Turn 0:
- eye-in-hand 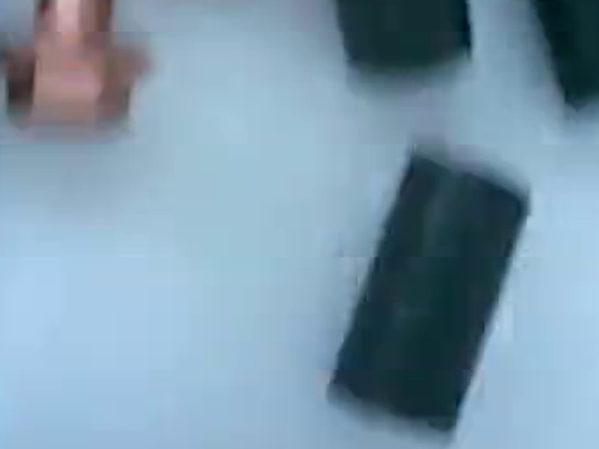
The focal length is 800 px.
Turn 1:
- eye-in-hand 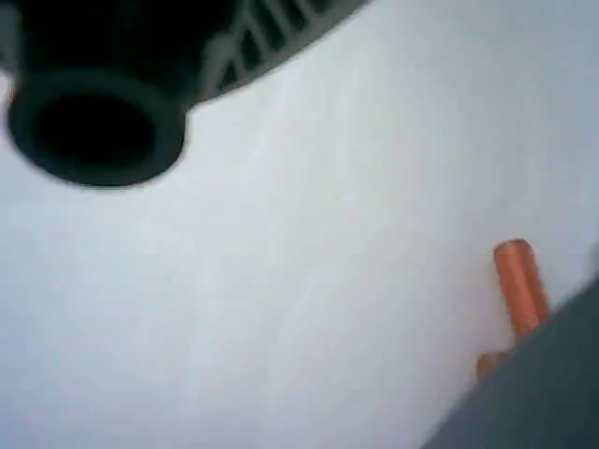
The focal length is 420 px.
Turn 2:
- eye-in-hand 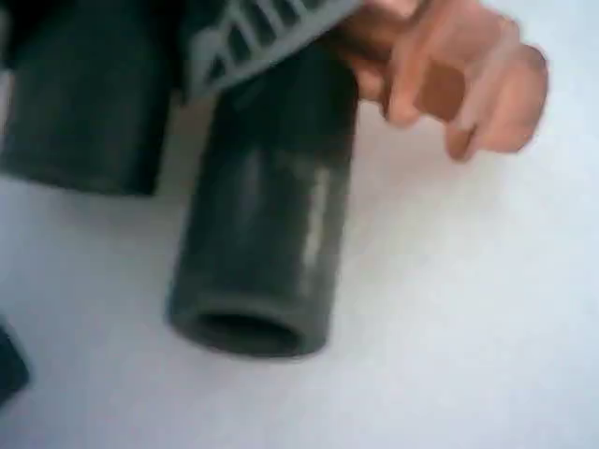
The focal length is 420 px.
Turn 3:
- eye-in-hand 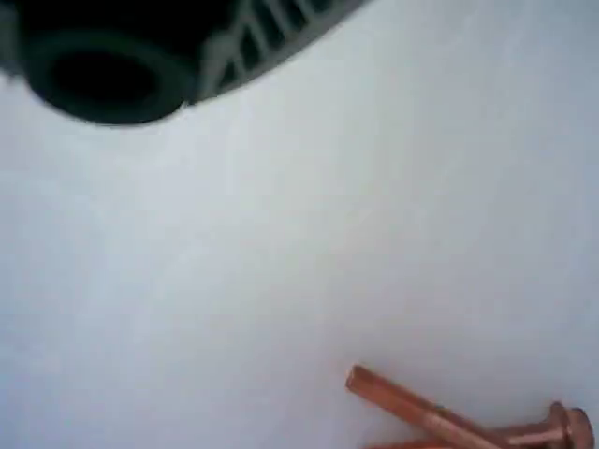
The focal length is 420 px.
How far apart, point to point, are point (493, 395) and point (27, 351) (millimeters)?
About 318 mm apart.
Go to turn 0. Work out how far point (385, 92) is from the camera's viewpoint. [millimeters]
242 mm from the camera.
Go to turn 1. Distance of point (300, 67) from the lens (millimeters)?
Depth: 203 mm.
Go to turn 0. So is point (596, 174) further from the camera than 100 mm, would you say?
Yes.
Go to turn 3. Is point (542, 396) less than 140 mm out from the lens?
No.
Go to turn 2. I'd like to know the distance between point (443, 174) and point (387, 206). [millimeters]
Around 20 mm, point to point.
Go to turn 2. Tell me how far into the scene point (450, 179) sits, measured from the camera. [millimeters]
That's 139 mm.
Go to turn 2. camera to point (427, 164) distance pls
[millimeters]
137 mm from the camera.
